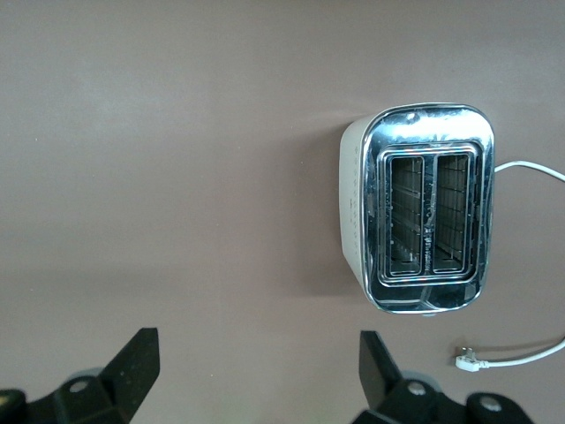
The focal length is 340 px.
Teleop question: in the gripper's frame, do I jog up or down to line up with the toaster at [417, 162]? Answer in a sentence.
The gripper should go up.
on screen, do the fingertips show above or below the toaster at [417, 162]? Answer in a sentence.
In the camera image, the fingertips are below the toaster at [417, 162].
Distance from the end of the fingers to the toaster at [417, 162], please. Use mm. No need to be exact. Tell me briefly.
Approximately 313 millimeters.
